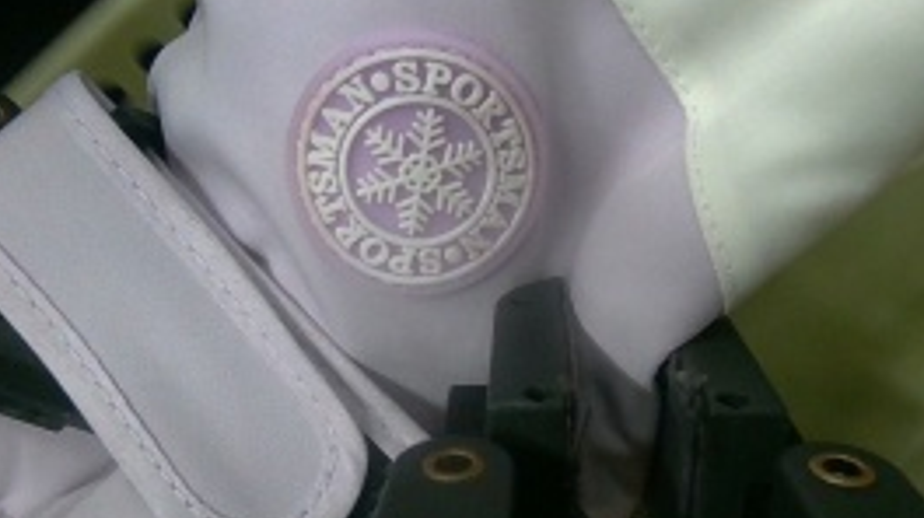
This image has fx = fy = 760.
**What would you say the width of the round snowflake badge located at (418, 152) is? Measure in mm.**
28 millimetres

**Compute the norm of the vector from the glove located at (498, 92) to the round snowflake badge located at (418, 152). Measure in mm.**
11 millimetres

